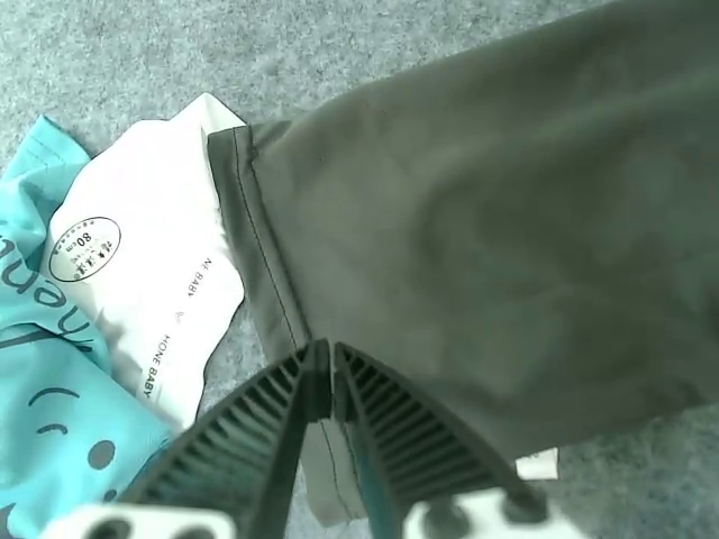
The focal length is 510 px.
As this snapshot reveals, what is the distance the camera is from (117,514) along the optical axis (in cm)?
7.3

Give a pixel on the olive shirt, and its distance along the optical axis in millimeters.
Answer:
[483,225], 201 millimeters

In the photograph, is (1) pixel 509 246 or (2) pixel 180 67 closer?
(1) pixel 509 246

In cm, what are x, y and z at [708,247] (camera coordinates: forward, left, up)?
(19.2, -13.2, 0.9)

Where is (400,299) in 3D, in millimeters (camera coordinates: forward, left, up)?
(205, -17, -11)

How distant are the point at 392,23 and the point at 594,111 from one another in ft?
0.30

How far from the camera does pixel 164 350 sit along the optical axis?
0.22 meters

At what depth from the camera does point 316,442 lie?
0.19m

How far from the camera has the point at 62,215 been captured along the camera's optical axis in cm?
22.0

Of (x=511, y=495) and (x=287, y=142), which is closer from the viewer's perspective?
(x=511, y=495)

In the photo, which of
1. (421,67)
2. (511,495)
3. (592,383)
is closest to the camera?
(511,495)

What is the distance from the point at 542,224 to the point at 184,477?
16.1cm

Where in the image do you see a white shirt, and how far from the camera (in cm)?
[147, 258], 21.9 cm

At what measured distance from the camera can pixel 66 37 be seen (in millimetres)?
245

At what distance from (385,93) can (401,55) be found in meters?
0.02

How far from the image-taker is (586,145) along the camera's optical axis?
19.9cm

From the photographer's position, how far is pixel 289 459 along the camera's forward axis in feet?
0.33

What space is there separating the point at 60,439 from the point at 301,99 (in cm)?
16.7

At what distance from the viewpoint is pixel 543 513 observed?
7.5 centimetres
